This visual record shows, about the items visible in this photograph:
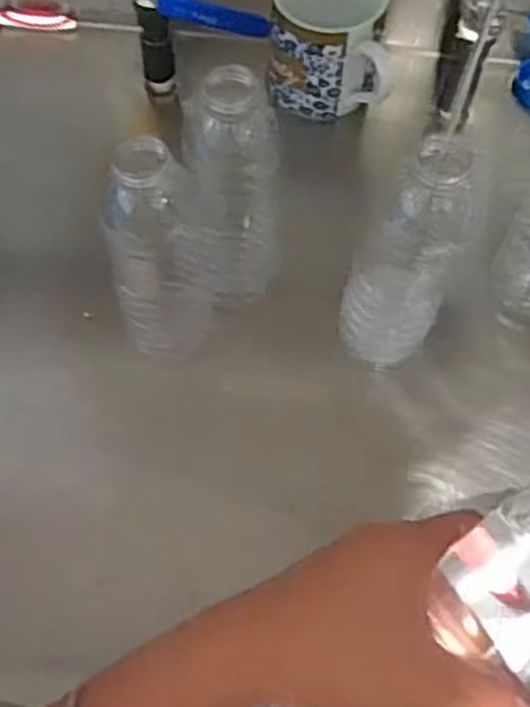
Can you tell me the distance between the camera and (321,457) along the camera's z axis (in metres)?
0.603

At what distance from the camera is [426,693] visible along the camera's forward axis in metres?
0.295

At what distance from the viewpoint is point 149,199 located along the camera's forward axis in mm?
432

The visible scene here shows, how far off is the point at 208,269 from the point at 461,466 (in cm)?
22.3

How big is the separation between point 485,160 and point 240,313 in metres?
0.246

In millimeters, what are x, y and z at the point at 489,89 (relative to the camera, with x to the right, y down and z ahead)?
(193, -228, 705)

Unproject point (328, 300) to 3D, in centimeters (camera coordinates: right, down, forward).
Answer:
(4.7, -4.0, 60.8)

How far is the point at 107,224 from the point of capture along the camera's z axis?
0.444 metres

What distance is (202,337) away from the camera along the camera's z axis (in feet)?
1.920

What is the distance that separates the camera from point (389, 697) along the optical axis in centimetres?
29.7

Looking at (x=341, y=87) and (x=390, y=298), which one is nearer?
(x=390, y=298)

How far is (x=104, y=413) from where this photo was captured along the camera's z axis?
0.565m

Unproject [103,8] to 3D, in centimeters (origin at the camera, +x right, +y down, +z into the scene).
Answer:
(-14.8, -31.6, 71.7)

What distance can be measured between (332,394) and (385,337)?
72mm

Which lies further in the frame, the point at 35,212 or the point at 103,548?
the point at 35,212

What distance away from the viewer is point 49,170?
0.675 metres

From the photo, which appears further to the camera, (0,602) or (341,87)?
(341,87)

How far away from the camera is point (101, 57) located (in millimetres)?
720

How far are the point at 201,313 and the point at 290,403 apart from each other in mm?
93

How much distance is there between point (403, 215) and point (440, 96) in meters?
0.292

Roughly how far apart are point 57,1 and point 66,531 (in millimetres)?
483

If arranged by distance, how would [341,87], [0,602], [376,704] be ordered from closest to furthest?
[376,704] < [0,602] < [341,87]

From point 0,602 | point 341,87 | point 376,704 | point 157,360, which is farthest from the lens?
point 341,87
